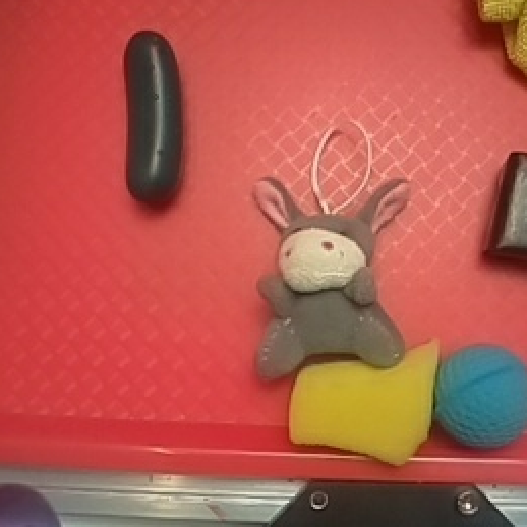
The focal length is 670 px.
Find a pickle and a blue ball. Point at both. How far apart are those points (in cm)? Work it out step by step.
Pickle: at (153, 114), depth ≈ 28.3 cm
Blue ball: at (485, 397), depth ≈ 26.3 cm
Difference across the image ≈ 17.8 cm
Depth difference = 28.3 - 26.3 = 2.0 cm
Total distance = sqrt(difference across the image^2 + depth difference^2) = sqrt(17.8^2 + 2.0^2) = 17.9 cm
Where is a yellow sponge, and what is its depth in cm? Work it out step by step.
Position in the image: (365, 401)
Opposite edges: (292, 389), (432, 405)
Apparent span = sqrt((432 - 292)^2 + (405 - 389)^2) = 141 px
Physical span ≈ 5.6 cm
Depth = focal length * physical span / apparent span = 670 * 5.6 / 141 = 26.6 cm
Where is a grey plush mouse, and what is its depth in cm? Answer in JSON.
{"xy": [326, 289], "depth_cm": 26.5}
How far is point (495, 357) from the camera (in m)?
0.270
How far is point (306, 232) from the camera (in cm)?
26.7
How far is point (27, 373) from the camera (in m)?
0.297
